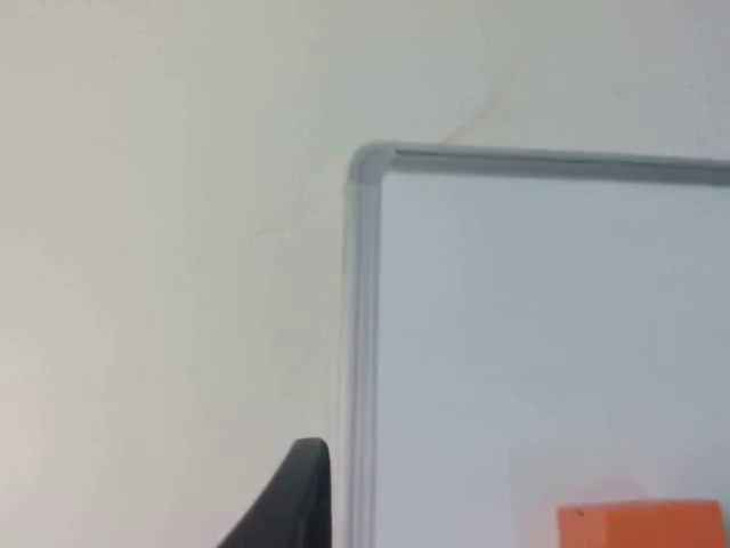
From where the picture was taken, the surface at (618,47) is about 17.4 inches away.
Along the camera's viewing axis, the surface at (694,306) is 15.0 inches out.
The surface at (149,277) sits 13.8 inches from the camera.
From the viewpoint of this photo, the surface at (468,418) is 13.6 inches away.
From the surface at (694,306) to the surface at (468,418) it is 5.6 inches.
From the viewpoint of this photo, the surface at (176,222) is 14.3 inches away.
